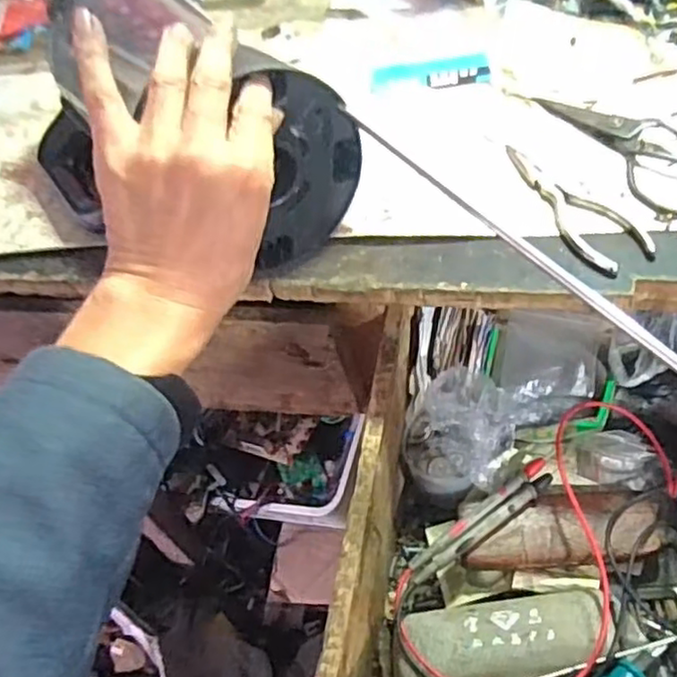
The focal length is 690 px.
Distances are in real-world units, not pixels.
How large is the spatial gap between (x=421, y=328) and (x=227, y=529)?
2.072 feet

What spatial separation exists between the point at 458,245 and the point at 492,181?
0.226 feet

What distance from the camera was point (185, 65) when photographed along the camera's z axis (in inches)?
15.36

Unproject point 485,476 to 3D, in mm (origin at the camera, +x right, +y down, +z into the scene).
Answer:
(114, 106, 516)

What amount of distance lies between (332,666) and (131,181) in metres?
0.301

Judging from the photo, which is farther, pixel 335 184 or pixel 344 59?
pixel 344 59

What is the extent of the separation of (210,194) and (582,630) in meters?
0.362

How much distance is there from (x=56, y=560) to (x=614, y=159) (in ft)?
1.420

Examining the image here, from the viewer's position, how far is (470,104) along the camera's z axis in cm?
57.6

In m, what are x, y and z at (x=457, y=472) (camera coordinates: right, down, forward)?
(0.092, 0.102, 0.516)

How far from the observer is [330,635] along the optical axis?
0.437 meters

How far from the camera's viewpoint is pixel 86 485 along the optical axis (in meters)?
0.336

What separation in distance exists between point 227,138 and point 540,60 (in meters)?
0.336

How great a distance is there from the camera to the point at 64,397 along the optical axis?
0.346 m

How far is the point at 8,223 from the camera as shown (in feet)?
1.976

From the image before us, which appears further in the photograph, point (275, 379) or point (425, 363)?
point (275, 379)

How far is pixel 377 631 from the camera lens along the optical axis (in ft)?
1.615

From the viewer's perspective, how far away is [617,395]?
1.786ft

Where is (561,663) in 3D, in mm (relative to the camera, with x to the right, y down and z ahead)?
(148, 215, 434)

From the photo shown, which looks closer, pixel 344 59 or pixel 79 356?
pixel 79 356

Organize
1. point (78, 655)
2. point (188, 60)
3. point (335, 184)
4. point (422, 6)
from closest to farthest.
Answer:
1. point (78, 655)
2. point (188, 60)
3. point (335, 184)
4. point (422, 6)

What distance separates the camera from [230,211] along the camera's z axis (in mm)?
373

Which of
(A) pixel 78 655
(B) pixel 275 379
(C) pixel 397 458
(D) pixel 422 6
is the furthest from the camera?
(D) pixel 422 6
